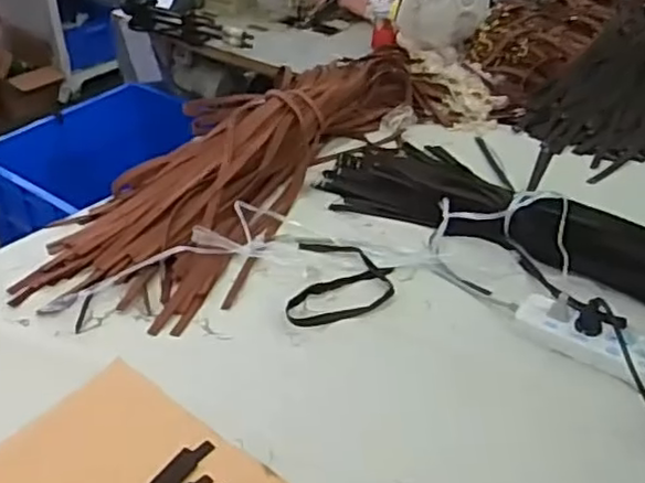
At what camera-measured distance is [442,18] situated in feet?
5.72

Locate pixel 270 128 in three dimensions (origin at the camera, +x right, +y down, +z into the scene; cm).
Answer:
(-9.6, -20.7, 130.3)

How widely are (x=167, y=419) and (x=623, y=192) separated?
92.5cm

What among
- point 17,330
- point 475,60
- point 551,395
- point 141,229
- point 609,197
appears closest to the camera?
point 551,395

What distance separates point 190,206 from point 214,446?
45.4 centimetres

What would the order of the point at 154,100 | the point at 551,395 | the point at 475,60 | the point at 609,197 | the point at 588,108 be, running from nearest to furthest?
the point at 551,395 < the point at 609,197 < the point at 588,108 < the point at 475,60 < the point at 154,100

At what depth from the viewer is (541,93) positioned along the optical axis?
1.55 meters

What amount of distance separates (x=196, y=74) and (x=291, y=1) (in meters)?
0.36

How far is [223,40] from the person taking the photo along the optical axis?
76.63 inches

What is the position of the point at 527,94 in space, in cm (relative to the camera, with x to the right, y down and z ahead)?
(43.8, -31.6, 156.0)

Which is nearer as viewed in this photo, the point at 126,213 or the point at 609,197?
the point at 126,213

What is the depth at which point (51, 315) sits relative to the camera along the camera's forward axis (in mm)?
1042

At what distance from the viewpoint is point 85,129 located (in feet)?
6.79

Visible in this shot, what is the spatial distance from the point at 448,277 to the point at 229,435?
16.64 inches

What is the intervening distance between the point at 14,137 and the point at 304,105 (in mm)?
948

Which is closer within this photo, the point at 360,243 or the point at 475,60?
the point at 360,243

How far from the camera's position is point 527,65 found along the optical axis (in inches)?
64.04

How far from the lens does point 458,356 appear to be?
941 millimetres

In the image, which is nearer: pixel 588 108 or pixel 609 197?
pixel 609 197

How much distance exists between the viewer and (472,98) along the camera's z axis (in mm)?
1555

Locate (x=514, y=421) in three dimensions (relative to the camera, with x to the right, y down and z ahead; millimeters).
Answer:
(229, 217, 872)

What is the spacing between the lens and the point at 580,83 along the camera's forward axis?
153.0 cm

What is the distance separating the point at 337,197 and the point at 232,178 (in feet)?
0.63
